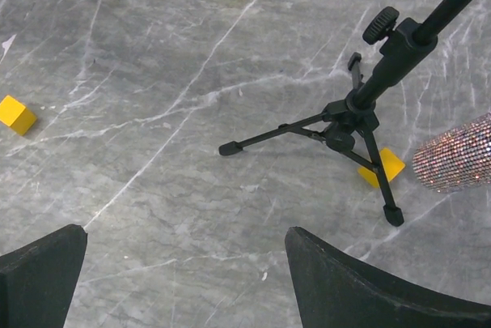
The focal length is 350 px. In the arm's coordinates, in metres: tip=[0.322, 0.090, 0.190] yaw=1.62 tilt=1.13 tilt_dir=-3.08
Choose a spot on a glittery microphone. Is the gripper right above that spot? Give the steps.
Glittery microphone: at (479, 155)
Going straight down, the gripper lands at: (196, 259)
Error right in the picture ≈ 0.153 m
Error up in the picture ≈ 0.045 m
Picture right, in the arm's axes = (cos(yaw), sin(yaw)) = (cos(1.62), sin(1.62)) = (-0.049, 0.999)
Picture up, in the arm's axes = (-sin(yaw), cos(yaw)) = (-0.999, -0.049)
Move = error right × picture right + error up × picture up = 0.153 × (-0.049, 0.999) + 0.045 × (-0.999, -0.049) = (-0.052, 0.151) m
Target = tip + move = (0.322, 0.090) + (-0.052, 0.151) = (0.270, 0.241) m
Length of the move = √((-0.052)² + 0.151²) = 0.160 m
Lined up (within 0.02 m)? 0.160 ≥ 0.02, so no
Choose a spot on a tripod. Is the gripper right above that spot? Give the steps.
Tripod: at (348, 112)
Going straight down, the gripper lands at: (196, 259)
Error right in the picture ≈ 0.119 m
Error up in the picture ≈ 0.106 m
Picture right, in the arm's axes = (cos(yaw), sin(yaw)) = (cos(1.62), sin(1.62)) = (-0.049, 0.999)
Picture up, in the arm's axes = (-sin(yaw), cos(yaw)) = (-0.999, -0.049)
Move = error right × picture right + error up × picture up = 0.119 × (-0.049, 0.999) + 0.106 × (-0.999, -0.049) = (-0.112, 0.114) m
Target = tip + move = (0.322, 0.090) + (-0.112, 0.114) = (0.210, 0.204) m
Length of the move = √((-0.112)² + 0.114²) = 0.160 m
Lined up (within 0.02 m)? 0.160 ≥ 0.02, so no
